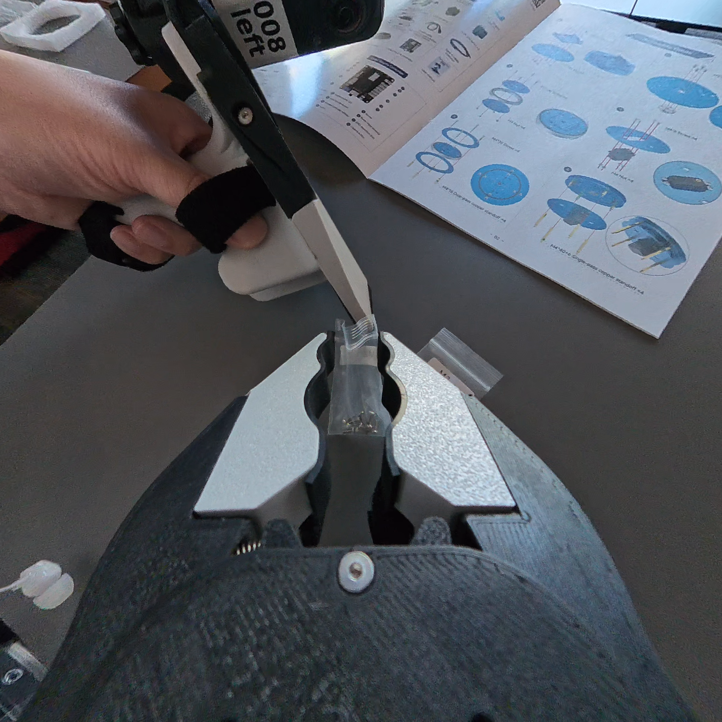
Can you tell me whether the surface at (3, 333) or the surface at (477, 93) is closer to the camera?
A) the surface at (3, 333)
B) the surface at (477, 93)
B

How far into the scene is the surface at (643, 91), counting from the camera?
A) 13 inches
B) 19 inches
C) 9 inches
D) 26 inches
C

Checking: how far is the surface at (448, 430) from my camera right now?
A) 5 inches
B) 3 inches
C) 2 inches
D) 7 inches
B

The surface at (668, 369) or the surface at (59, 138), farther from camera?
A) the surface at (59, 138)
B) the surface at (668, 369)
B

